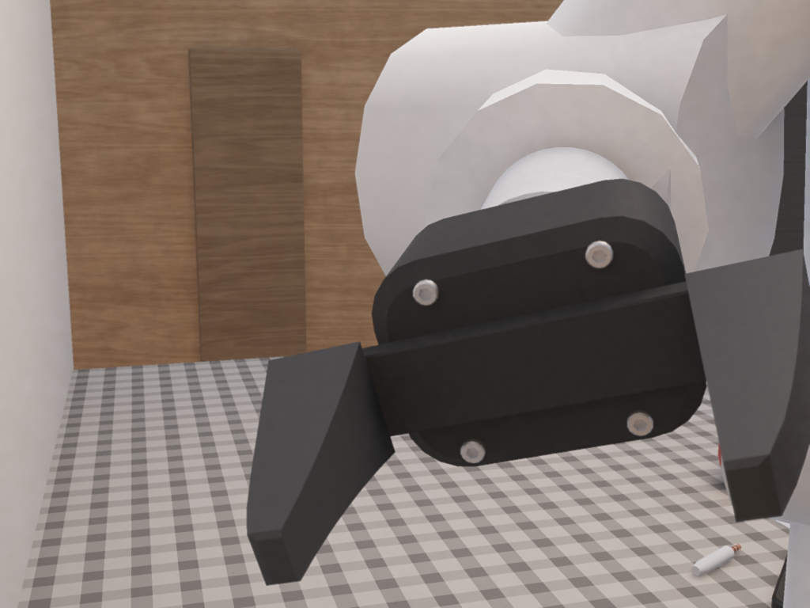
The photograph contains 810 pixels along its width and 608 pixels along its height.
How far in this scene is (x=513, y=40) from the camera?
0.325 metres

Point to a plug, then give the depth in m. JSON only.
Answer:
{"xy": [714, 560], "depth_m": 0.598}

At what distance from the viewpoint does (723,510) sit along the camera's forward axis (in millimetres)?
693

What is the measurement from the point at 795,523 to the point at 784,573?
19.9 cm

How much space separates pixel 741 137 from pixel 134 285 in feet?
9.631

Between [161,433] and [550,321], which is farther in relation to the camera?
[161,433]

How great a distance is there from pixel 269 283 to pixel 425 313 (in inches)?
113.57

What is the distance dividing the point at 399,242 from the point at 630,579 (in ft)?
1.117

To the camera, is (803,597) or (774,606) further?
(774,606)

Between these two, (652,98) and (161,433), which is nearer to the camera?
(652,98)

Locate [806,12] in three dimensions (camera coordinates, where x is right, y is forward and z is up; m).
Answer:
(0.122, 0.296, 0.089)

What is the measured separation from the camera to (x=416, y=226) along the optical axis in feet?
1.093

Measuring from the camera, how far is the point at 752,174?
329 millimetres

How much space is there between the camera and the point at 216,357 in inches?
119.75

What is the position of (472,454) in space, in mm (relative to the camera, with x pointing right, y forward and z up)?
(14, 200, -31)

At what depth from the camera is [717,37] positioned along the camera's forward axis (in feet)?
0.949

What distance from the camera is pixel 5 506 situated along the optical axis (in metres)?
0.527

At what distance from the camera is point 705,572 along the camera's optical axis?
59.2 centimetres
